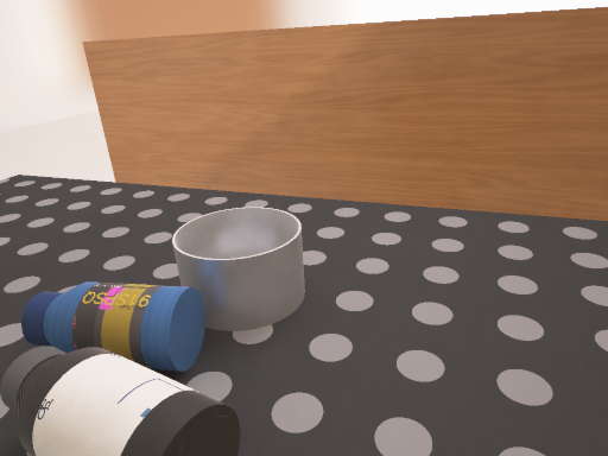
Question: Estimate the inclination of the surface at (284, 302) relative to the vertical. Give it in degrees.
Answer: ~1 degree

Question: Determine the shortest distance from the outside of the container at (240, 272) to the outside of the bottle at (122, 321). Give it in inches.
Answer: ~0.3 inches

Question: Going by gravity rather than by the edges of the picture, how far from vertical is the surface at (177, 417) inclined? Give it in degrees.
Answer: ~89 degrees

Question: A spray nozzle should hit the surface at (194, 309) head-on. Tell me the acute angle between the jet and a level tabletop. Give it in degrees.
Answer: ~0 degrees

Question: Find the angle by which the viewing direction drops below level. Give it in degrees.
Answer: ~24 degrees

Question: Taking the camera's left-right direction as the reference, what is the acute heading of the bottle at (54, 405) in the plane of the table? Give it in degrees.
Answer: ~31 degrees

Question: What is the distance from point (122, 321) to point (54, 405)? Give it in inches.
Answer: ~2.4 inches

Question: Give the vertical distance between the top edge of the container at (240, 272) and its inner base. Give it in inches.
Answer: ~1.8 inches

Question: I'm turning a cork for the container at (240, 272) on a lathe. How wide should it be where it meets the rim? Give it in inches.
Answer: ~3.1 inches

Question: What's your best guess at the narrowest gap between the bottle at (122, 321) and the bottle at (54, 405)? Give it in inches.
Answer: ~0.4 inches

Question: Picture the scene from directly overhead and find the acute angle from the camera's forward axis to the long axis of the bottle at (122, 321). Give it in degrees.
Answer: ~78 degrees

